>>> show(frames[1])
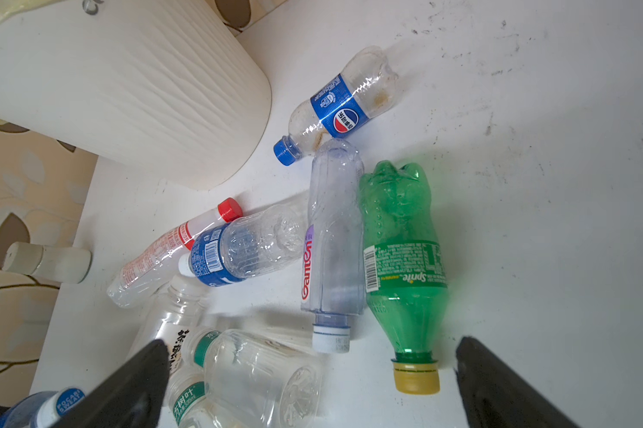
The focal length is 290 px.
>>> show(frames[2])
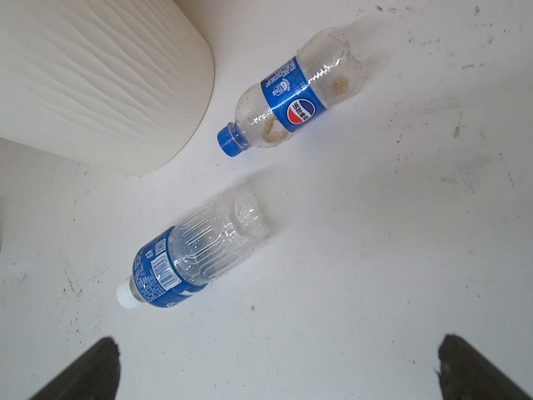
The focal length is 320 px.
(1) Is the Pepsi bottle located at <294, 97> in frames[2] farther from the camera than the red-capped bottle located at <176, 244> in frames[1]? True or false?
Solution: false
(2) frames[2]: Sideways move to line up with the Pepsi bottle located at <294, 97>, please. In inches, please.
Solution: right 0.6
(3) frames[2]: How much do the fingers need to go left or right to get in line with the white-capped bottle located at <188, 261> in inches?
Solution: left 3.1
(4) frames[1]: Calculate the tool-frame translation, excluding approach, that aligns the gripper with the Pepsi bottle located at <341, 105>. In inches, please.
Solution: right 1.3, up 1.1
